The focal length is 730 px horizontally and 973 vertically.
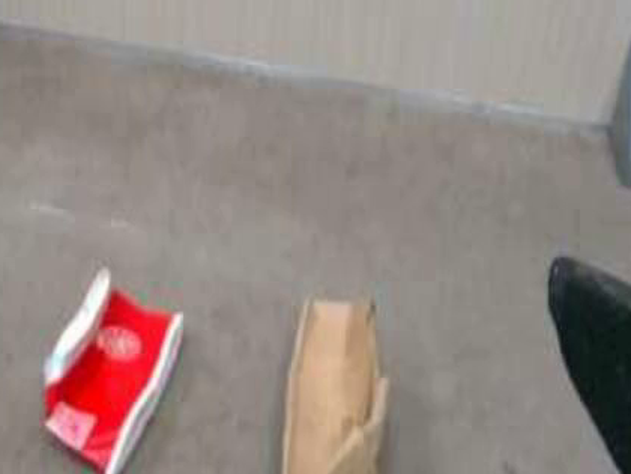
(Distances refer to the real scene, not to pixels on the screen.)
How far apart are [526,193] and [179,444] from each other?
0.58m

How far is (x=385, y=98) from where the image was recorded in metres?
1.18

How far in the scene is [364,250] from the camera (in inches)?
34.06

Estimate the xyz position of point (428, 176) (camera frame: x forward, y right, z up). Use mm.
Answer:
(1015, 144, 57)

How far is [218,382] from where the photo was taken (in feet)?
2.19

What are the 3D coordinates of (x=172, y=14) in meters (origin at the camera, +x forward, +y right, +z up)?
(1.161, -0.228, 0.263)

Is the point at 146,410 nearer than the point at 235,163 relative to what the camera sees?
Yes

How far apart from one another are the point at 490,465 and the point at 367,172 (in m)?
0.42

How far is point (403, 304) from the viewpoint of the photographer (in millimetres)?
797

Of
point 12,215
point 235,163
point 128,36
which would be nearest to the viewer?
point 12,215

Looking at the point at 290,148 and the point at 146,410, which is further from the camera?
the point at 290,148

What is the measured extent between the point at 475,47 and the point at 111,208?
586mm

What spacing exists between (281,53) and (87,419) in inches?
27.07

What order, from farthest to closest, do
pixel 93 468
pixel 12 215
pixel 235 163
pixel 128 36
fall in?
1. pixel 128 36
2. pixel 235 163
3. pixel 12 215
4. pixel 93 468

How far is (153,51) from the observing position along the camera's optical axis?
1.18 meters

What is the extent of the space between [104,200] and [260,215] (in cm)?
18.8

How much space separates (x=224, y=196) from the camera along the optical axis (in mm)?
906

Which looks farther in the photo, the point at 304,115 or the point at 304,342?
the point at 304,115

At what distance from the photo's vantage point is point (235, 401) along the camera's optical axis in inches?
25.77

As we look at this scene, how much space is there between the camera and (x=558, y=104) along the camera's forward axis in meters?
1.18

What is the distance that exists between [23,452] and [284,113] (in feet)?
2.04

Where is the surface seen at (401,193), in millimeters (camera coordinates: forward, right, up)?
(971, 105, 40)

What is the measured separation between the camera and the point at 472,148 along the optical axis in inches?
43.03
